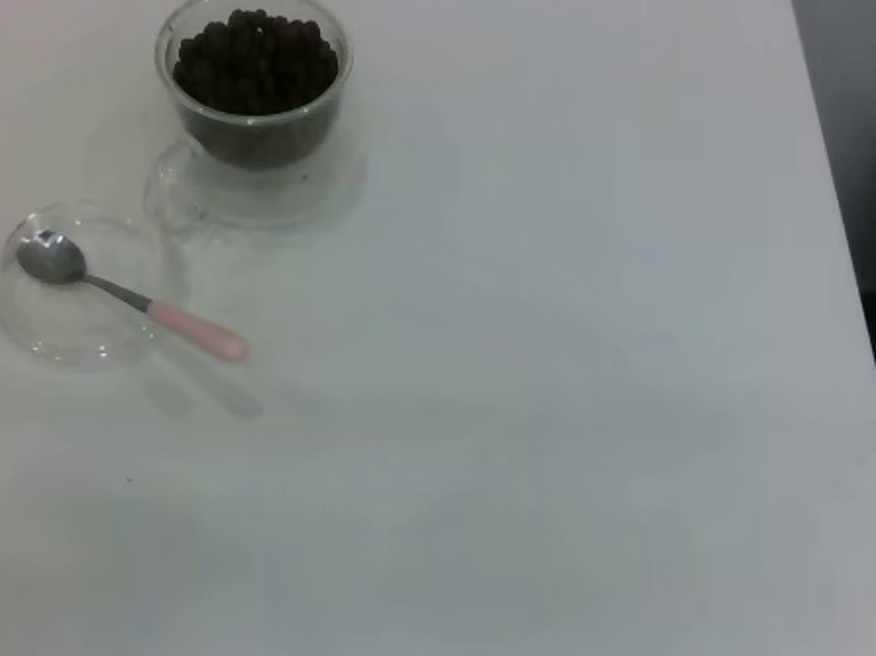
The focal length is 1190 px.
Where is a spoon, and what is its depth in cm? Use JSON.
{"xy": [50, 256], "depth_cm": 55.3}
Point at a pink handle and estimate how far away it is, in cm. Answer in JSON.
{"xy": [199, 330], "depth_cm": 53.9}
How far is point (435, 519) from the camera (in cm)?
50.2
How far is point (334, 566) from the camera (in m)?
0.490
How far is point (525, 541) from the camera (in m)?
0.500
